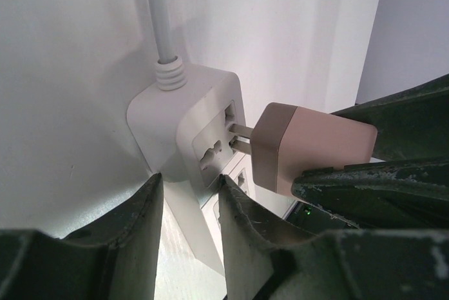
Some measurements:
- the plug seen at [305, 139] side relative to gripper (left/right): right
